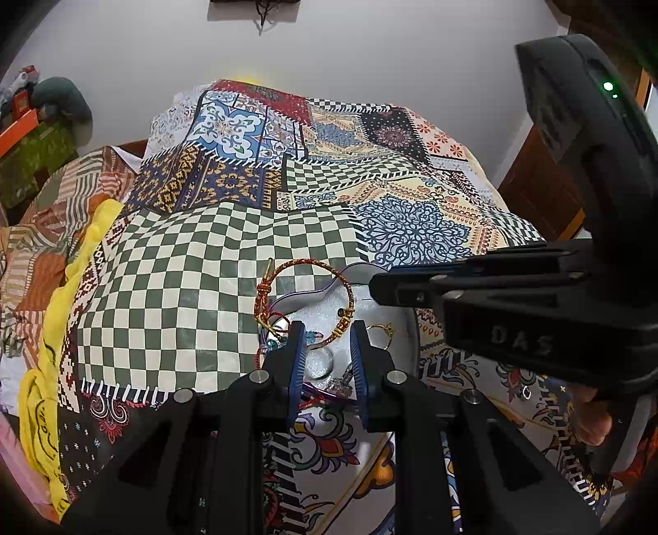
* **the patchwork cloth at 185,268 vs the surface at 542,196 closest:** the patchwork cloth at 185,268
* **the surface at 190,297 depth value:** 0.157m
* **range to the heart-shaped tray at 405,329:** 0.155m
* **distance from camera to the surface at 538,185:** 1.349m
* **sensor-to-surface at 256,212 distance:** 0.250m
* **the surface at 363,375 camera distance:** 0.083m
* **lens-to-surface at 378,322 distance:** 0.161m
